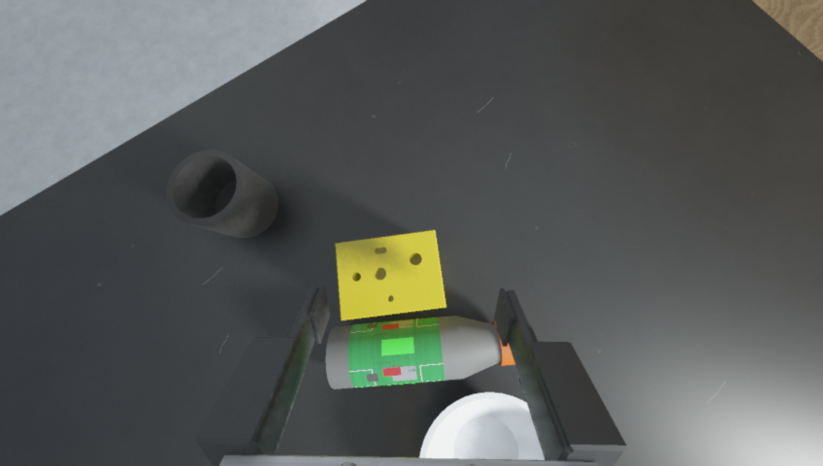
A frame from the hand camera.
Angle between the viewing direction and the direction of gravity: 12 degrees
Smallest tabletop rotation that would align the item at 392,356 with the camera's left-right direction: 5 degrees
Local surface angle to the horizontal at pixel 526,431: 52 degrees
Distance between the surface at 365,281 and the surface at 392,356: 54 millimeters
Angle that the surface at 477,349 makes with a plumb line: 72 degrees
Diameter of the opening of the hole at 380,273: 8 millimeters
